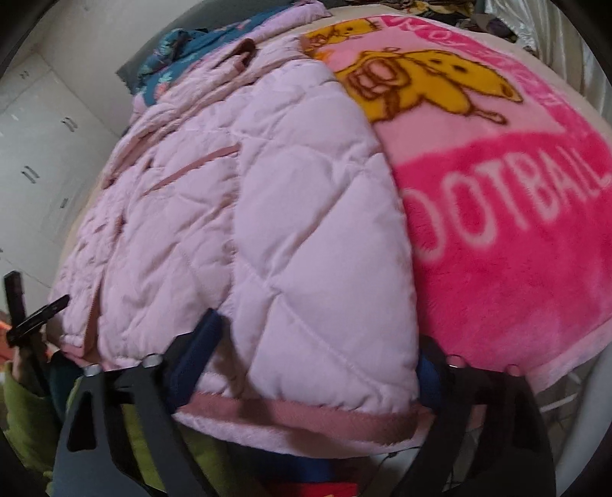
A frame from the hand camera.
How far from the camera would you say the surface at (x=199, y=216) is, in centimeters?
14.0 cm
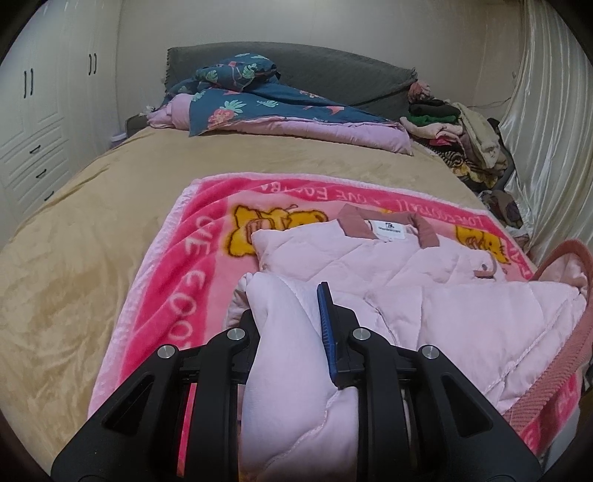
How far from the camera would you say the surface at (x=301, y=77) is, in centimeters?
151.9 cm
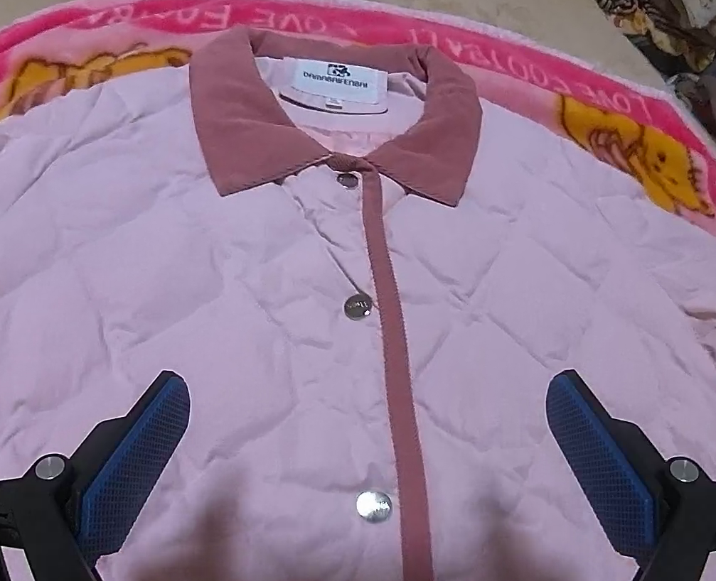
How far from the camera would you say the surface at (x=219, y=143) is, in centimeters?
26.5 cm
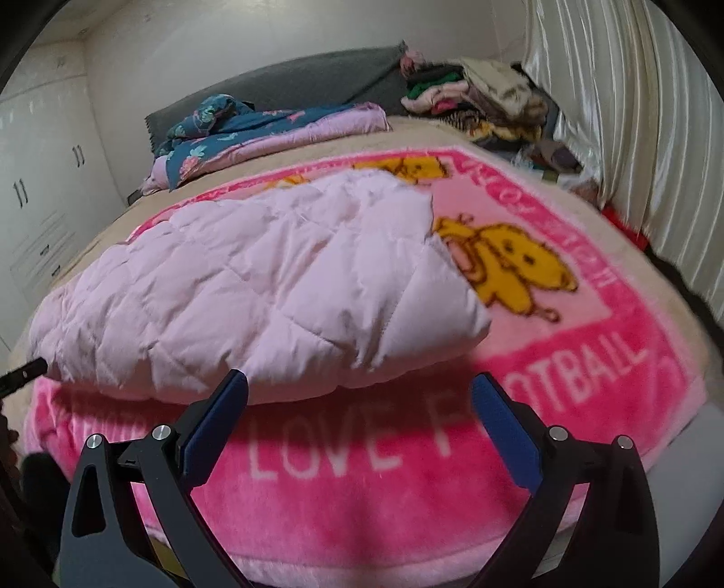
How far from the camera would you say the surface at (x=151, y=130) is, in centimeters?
153.1 cm
